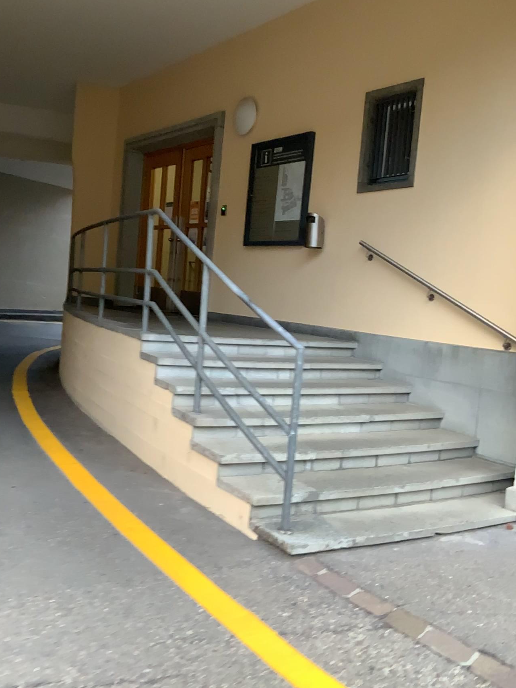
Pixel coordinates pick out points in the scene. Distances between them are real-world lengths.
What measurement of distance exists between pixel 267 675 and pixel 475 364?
313cm

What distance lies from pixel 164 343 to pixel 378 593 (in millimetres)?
2541

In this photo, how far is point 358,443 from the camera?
4493 mm

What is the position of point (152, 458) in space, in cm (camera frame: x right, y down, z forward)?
(-71, 76, 431)

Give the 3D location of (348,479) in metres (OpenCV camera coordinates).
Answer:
(0.57, 0.84, 4.04)

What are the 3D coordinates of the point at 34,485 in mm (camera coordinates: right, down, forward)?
(-1345, 853, 3874)

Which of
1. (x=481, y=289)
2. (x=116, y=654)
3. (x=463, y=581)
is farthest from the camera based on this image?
(x=481, y=289)

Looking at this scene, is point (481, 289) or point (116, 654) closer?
point (116, 654)

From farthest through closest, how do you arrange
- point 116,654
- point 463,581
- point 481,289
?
point 481,289, point 463,581, point 116,654

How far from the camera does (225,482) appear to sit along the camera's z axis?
12.2ft

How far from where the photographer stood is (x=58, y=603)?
2.60 m

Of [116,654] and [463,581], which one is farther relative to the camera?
[463,581]

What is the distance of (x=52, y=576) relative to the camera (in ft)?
9.21

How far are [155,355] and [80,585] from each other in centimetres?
227

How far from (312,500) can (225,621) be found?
1.22 metres

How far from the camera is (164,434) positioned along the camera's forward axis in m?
4.22

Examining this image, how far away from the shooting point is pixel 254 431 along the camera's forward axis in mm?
4055

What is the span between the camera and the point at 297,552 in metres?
3.28

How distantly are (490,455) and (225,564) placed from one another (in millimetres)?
2453

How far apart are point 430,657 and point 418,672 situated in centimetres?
11

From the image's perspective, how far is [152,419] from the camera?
171 inches

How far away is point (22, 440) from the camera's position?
4.69m
